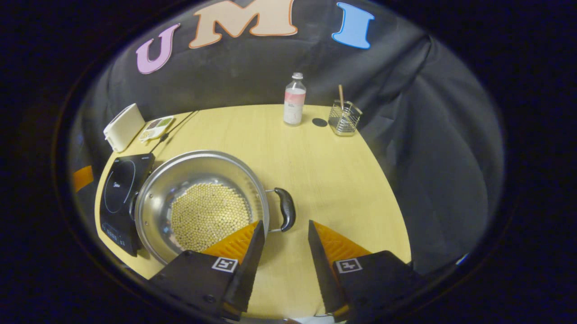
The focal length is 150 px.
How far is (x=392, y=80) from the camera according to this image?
40.5cm

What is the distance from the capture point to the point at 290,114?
42.0 centimetres

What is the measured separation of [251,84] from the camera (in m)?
0.455

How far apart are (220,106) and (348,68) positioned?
550 millimetres

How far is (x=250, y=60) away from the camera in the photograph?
0.354m

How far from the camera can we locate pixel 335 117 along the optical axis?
43.4 centimetres

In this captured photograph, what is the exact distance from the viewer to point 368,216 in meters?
0.267

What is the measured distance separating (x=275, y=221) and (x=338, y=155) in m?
0.258

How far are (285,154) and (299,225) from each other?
7.97 inches

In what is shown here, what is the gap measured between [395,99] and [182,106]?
997mm

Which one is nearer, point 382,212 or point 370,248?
point 370,248

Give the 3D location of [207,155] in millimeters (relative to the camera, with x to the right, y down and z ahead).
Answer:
(-160, -22, 250)

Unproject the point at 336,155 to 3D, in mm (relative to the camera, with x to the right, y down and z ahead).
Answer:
(129, -32, 383)

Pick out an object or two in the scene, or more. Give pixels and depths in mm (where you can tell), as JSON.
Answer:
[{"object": "cooktop", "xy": [120, 194]}, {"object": "pot", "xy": [198, 180], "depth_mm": 276}, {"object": "stick", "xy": [341, 96], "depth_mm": 407}, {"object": "small bottle", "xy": [294, 99], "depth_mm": 376}, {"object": "black handle", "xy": [286, 209]}, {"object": "black cap", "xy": [319, 121], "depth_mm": 492}]

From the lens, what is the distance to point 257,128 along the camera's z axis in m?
0.439

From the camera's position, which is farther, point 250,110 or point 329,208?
point 250,110

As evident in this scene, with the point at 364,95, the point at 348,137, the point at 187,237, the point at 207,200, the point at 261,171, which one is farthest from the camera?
the point at 364,95

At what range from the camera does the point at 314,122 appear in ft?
1.600
